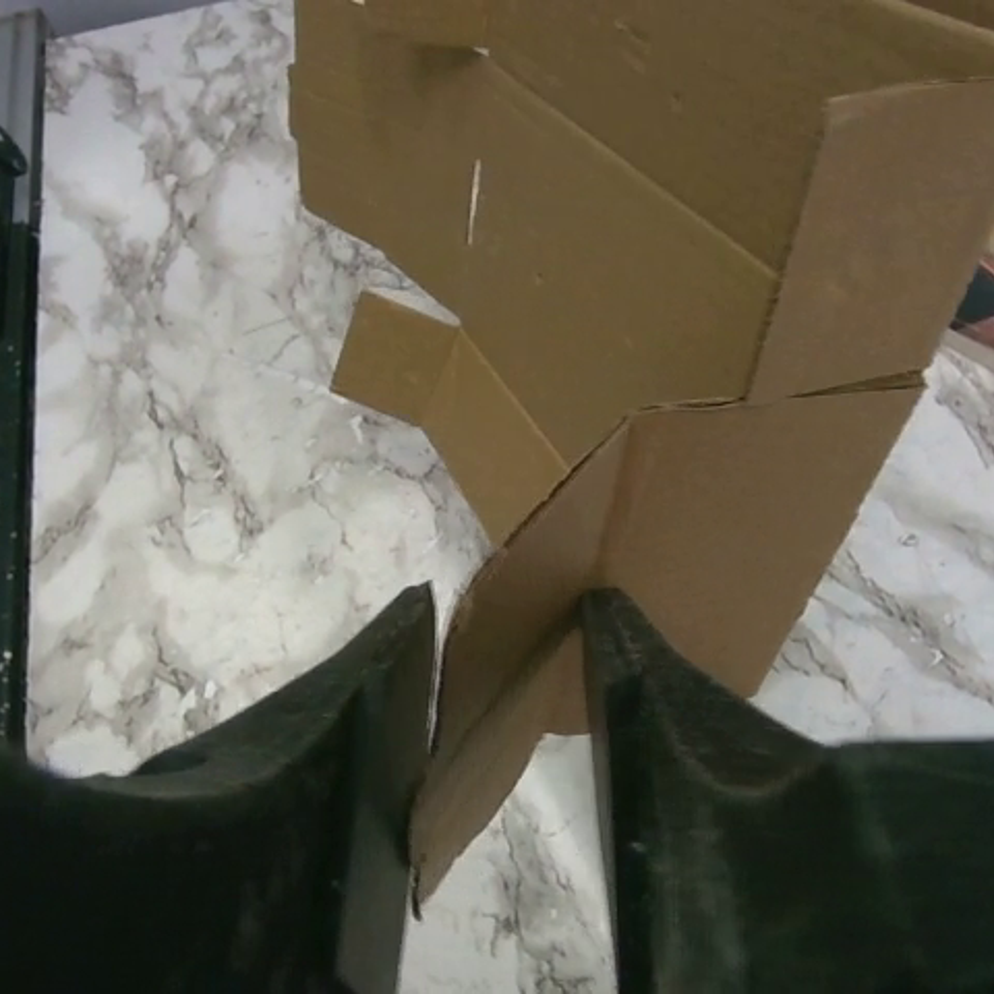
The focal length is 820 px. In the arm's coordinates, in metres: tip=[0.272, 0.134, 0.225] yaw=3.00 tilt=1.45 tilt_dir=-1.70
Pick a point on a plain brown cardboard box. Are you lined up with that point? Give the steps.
Plain brown cardboard box: at (636, 382)
Where the gripper would land if it went straight down: (547, 828)
Gap right in the picture ≈ 0.029 m
Gap up in the picture ≈ 0.077 m
Picture right, in the arm's axes = (cos(yaw), sin(yaw)) = (cos(3.00), sin(3.00)) = (-0.990, 0.141)
Picture up, in the arm's axes = (-sin(yaw), cos(yaw)) = (-0.141, -0.990)
Move = gap right · picture right + gap up · picture up = 0.029 · (-0.990, 0.141) + 0.077 · (-0.141, -0.990) = (-0.040, -0.072) m
Goal = tip + move = (0.272, 0.134) + (-0.040, -0.072) = (0.232, 0.062) m
Distance to move = √((-0.040)² + (-0.072)²) = 0.082 m
Lined up (within 0.02 m)? 0.082 ≥ 0.02, so no
